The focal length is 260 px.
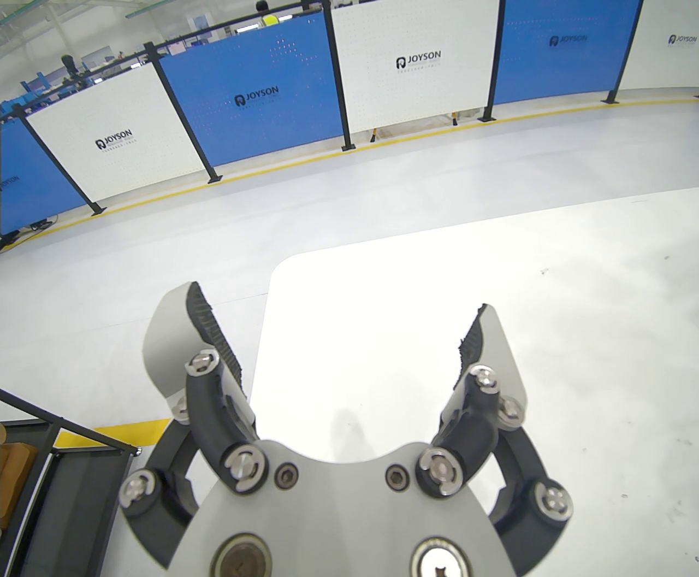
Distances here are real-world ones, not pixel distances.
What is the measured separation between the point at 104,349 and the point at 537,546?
6.052 ft

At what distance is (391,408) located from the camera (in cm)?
25.9

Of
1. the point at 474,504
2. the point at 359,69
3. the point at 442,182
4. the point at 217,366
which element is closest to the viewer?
the point at 474,504

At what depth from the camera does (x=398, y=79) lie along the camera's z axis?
2.258 metres

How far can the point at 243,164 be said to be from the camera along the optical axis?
2.641m

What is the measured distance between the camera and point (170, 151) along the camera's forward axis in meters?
2.394

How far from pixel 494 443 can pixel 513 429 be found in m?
0.017

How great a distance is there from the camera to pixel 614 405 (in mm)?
221

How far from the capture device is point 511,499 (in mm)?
70

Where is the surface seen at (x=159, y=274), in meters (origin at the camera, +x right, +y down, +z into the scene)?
(-1.209, -0.140, 1.719)

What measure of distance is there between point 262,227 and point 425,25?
6.993ft

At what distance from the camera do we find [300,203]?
6.660 ft

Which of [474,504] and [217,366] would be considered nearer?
[474,504]

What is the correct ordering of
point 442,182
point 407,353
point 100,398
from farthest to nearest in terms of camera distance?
point 442,182 → point 100,398 → point 407,353

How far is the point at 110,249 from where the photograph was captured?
206.7cm

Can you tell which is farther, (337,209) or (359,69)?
(359,69)

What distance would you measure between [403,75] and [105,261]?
294.7cm

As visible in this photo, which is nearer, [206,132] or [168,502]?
[168,502]

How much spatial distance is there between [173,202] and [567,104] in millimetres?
4114

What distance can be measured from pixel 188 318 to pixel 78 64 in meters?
4.422

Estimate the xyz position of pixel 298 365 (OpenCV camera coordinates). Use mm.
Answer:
(-48, 84, 309)

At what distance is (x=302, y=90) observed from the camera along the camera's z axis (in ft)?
7.311

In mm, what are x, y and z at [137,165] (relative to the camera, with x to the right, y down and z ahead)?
(-1963, -1256, 2422)
